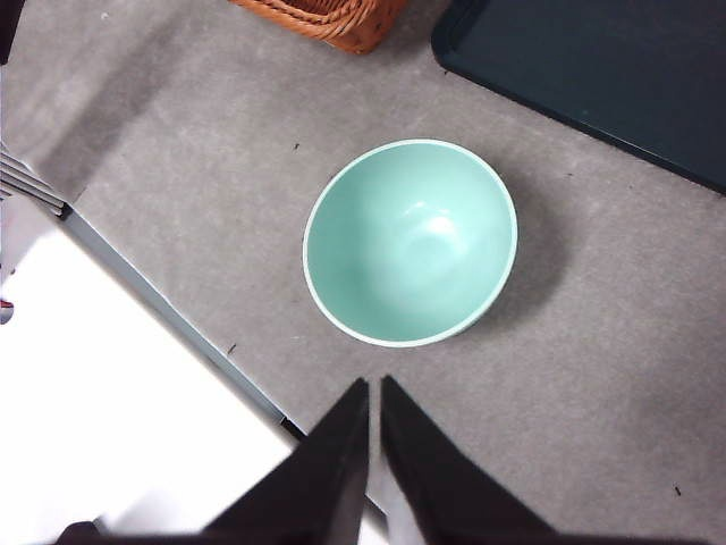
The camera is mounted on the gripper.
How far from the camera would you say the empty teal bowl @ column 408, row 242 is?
13.1 inches
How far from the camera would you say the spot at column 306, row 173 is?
15.0 inches
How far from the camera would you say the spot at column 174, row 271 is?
15.5 inches
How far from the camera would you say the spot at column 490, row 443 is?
11.2 inches
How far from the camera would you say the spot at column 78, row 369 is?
15.6 inches
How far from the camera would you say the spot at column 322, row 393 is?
12.8 inches
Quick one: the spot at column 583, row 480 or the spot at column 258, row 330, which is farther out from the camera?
the spot at column 258, row 330
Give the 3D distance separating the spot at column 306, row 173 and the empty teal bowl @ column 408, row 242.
4.1 inches
